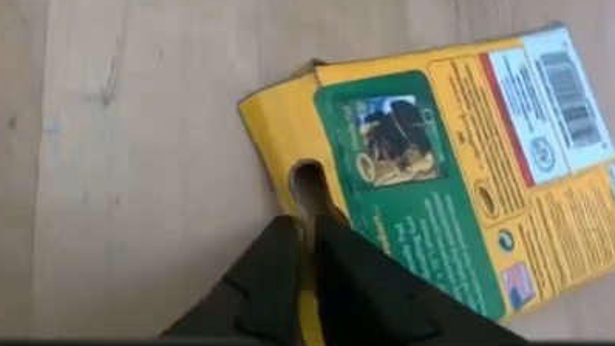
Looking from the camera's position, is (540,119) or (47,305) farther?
(540,119)

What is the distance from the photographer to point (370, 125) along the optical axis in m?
0.118

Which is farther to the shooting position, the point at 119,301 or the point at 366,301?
the point at 119,301

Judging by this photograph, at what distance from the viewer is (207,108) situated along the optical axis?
0.347ft

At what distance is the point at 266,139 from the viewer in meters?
0.109

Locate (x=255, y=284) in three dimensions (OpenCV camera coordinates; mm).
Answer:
(-8, 16, 72)

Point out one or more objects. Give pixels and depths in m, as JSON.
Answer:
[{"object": "yellow packet", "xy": [453, 164], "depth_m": 0.128}]

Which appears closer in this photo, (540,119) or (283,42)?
(283,42)

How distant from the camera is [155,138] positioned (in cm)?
9.9

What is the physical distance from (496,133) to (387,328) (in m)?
0.088

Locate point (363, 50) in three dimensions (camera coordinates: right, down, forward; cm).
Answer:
(1.4, -3.2, 13.0)

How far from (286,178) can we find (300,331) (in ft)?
0.105

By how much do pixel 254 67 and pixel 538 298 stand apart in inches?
3.63

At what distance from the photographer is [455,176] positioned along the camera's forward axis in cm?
12.7

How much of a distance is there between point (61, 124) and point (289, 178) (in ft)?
0.158

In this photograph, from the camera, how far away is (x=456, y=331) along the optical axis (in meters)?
0.062

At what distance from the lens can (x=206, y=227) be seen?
0.102 meters

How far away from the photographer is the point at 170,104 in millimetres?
102
